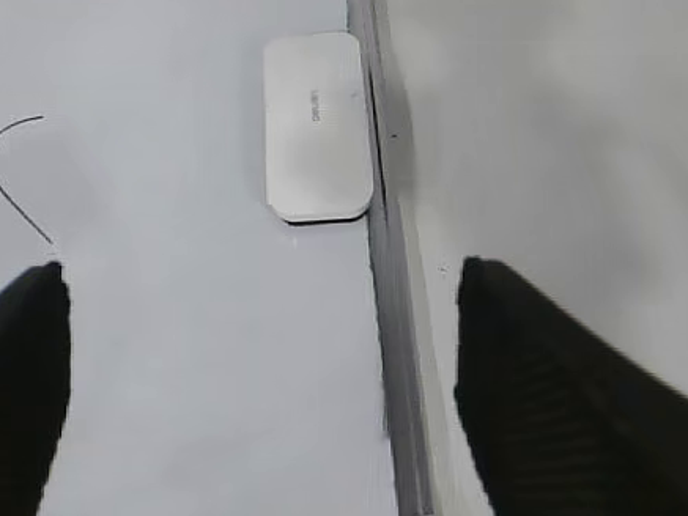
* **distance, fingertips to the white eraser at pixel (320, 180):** 32.0 cm.
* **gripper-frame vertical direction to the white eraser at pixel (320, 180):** Down.
